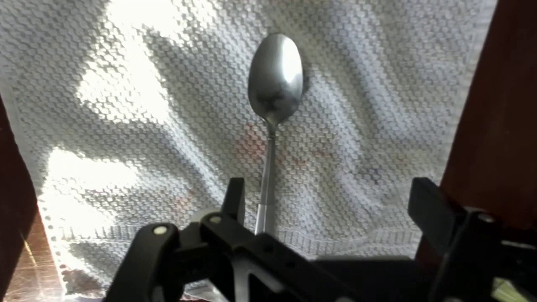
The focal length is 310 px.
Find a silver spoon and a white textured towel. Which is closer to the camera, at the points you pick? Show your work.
Silver spoon: pixel (275, 79), depth ≈ 18.4 cm
White textured towel: pixel (356, 138), depth ≈ 20.9 cm
Compare the depths: 18.4 < 20.9
Answer: silver spoon
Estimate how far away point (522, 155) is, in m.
0.226
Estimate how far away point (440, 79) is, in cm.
19.9
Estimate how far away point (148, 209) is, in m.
0.226
